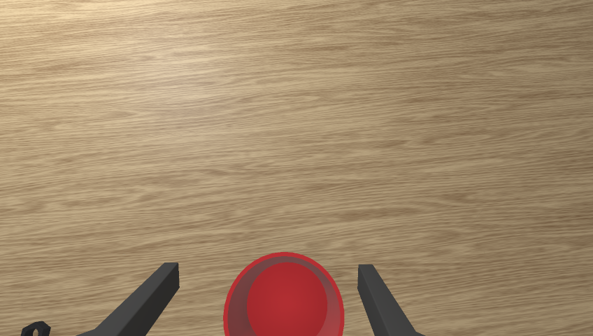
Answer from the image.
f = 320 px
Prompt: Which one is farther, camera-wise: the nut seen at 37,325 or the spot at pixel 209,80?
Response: the spot at pixel 209,80

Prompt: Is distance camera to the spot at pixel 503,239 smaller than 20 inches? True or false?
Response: true

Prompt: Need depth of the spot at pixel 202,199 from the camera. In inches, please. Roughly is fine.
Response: 14 inches

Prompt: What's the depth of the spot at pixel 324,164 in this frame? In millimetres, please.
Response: 360 millimetres

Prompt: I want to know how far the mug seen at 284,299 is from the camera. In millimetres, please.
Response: 311 millimetres

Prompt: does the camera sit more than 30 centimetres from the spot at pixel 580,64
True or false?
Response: true

